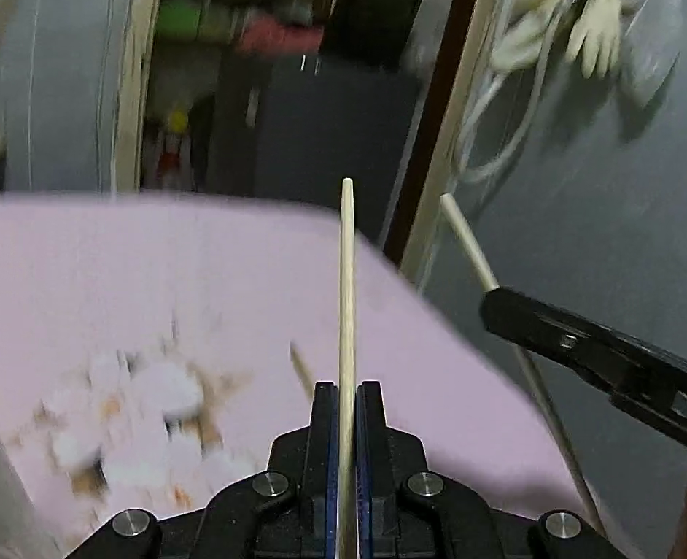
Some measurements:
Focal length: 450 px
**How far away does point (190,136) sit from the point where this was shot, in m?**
That's 1.692 meters.

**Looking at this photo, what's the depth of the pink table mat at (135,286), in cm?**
Estimated at 32.6 centimeters.

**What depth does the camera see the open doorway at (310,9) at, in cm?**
Approximately 177.8 centimeters.

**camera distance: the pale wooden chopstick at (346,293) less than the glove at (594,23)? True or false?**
true

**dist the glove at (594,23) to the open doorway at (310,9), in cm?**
Roughly 150.2 centimeters.

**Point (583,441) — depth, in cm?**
Maybe 80.2 centimeters.

